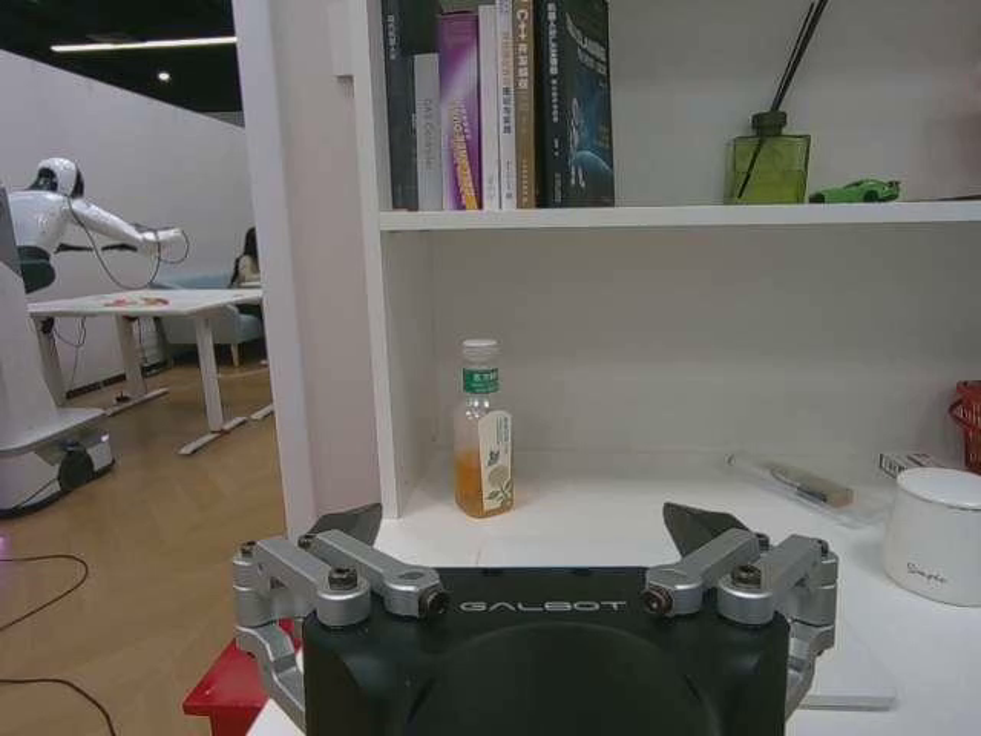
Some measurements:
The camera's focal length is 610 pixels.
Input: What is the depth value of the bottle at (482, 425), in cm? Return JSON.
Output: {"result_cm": 67.2}
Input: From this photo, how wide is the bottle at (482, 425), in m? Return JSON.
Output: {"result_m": 0.067}
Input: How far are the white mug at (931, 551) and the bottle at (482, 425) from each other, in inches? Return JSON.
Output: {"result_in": 17.1}
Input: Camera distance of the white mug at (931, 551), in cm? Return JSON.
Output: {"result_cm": 52.5}
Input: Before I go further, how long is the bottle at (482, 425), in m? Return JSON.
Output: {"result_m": 0.205}
